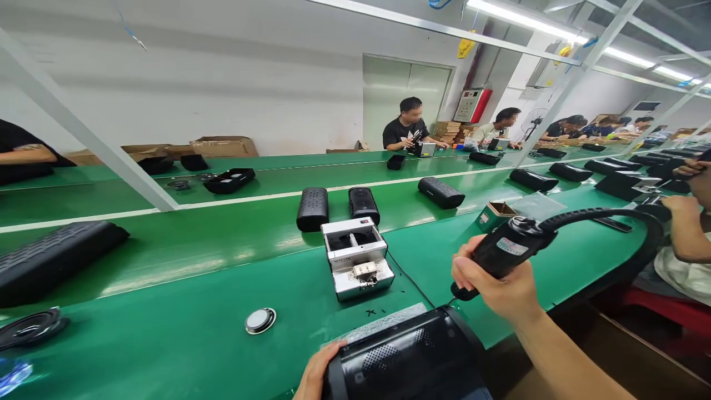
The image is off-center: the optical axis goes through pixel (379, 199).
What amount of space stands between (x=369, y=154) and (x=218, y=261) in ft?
5.46

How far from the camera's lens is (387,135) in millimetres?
1848

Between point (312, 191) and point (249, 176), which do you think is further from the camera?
point (249, 176)

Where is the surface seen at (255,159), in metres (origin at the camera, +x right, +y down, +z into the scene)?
(-1.004, -0.428, 1.415)

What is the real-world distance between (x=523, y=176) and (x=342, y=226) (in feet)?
4.07

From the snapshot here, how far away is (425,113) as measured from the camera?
4249mm

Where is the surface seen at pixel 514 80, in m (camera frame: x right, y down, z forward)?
(2.257, -2.637, 2.897)

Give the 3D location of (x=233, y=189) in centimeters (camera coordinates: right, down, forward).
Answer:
(-69.3, -6.7, 82.7)

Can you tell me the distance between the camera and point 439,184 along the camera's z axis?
80.7cm

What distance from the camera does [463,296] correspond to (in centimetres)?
25.2

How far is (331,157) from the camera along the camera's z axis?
1.67 meters

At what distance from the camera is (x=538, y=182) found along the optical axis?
1.01 metres

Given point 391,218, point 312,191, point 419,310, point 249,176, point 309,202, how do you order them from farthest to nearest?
1. point 249,176
2. point 391,218
3. point 312,191
4. point 309,202
5. point 419,310

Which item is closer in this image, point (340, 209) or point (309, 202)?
point (309, 202)

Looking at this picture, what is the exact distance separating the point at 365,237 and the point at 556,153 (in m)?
2.77

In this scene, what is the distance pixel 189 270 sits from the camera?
0.45m

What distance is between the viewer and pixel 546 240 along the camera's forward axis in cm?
15.3

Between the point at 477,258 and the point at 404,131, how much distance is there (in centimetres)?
197.1

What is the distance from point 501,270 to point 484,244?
40mm

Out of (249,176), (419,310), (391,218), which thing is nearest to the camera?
(419,310)

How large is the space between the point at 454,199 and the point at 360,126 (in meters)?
3.39

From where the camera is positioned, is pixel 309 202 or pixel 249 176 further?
pixel 249 176

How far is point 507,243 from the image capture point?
16.4 cm
